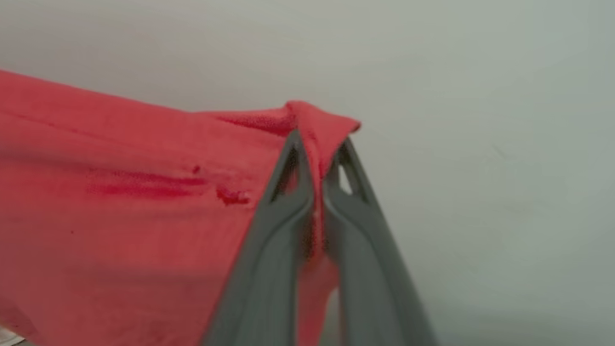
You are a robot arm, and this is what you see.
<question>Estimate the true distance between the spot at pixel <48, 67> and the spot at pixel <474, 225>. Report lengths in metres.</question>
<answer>0.36 m.</answer>
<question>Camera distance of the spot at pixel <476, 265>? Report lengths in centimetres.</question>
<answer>40 cm.</answer>
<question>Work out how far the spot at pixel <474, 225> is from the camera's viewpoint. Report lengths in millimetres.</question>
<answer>364 mm.</answer>
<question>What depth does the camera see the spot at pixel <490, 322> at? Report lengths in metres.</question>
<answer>0.46 m.</answer>
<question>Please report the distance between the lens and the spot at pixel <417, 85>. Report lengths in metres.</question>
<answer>0.28 m.</answer>
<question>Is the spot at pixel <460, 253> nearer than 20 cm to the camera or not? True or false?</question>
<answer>False.</answer>
